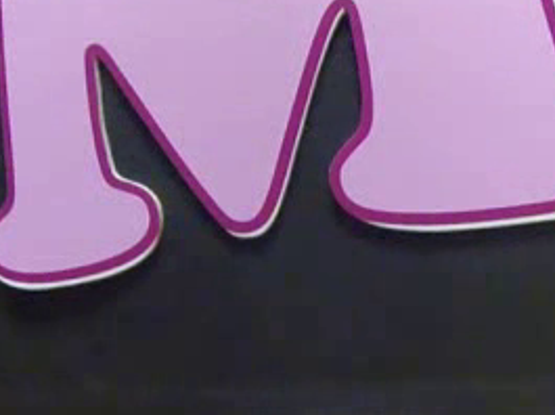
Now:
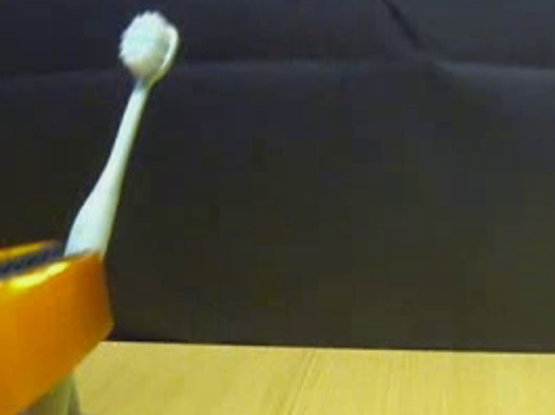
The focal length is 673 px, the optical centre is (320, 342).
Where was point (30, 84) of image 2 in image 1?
[204, 398]
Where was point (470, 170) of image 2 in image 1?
out of view
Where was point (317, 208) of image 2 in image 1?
out of view
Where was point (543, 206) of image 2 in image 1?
out of view
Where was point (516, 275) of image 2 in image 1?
out of view
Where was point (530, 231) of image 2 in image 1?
out of view
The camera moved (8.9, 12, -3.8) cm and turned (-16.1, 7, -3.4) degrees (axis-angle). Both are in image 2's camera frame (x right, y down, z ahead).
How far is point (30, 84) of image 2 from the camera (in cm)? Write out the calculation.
Match in image 1: (204, 398)
Lens distortion: too large to triangulate
Estimated depth ≈ 40.5 cm
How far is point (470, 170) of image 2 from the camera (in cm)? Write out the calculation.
Match in image 1: out of view, so can't triangulate
Estimated depth ≈ 41.8 cm
